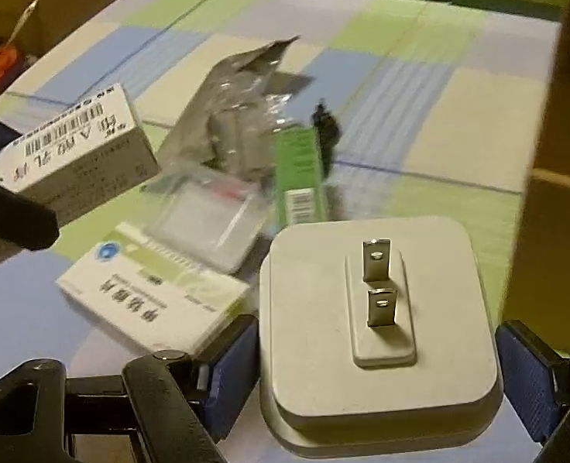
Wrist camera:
> Locate the white plug adapter and estimate the distance from the camera (m). If it isn't there, say "NOT_FOUND".
(375, 320), 0.122 meters
> What's the straight distance from the spot at pixel (283, 313) over to the white medicine box at (147, 302)? If it isn't there, say "NOT_FOUND".
0.242 meters
> Find a checked tablecloth and give the pixel. If it isn't there, say "NOT_FOUND".
(434, 88)
